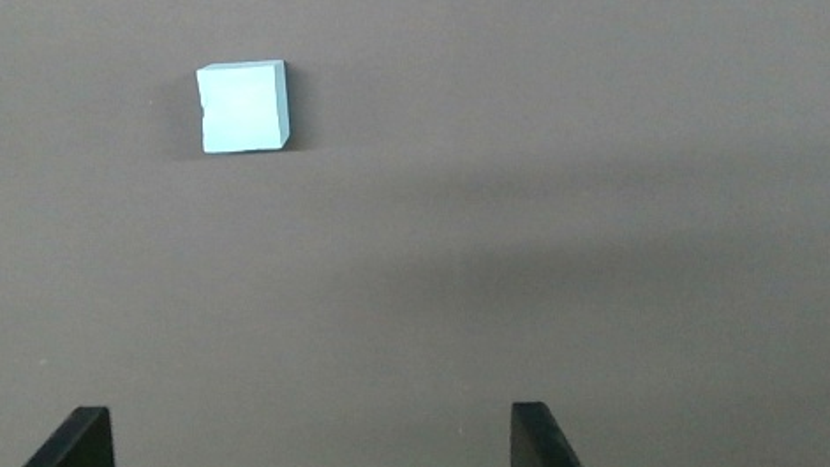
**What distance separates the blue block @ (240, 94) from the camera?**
50.1 cm

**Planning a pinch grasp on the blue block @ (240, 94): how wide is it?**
6.1 cm

